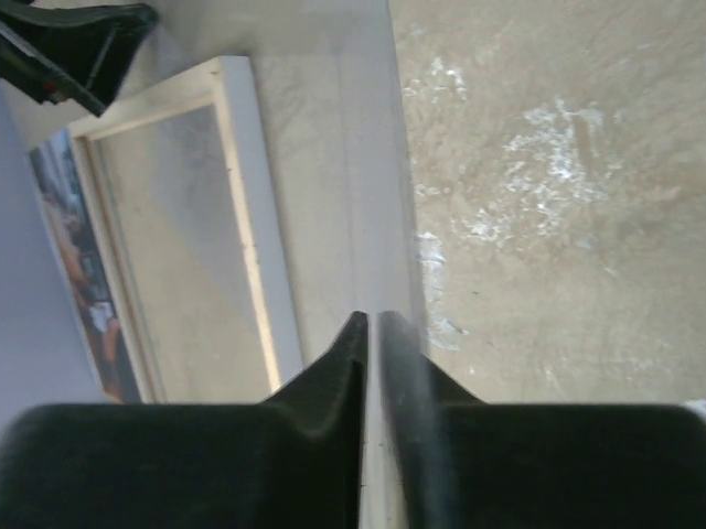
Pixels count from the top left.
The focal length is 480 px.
A string stretched from the spot at pixel (94, 173) to the spot at pixel (453, 32) would measure forty-eight centimetres.
A string stretched from the spot at pixel (317, 499) to the spot at pixel (359, 273) would measure twenty-two centimetres.
A string stretched from the spot at pixel (221, 289) to the spot at pixel (278, 137) would measure sixteen centimetres.
Looking through the camera, the spot at pixel (317, 499) is about five centimetres away.
Relative to the camera, the spot at pixel (278, 137) sits at a depth of twenty-nine centimetres.
Of the spot at pixel (642, 131) and the spot at pixel (221, 289), the one with the larger depth is the spot at pixel (221, 289).
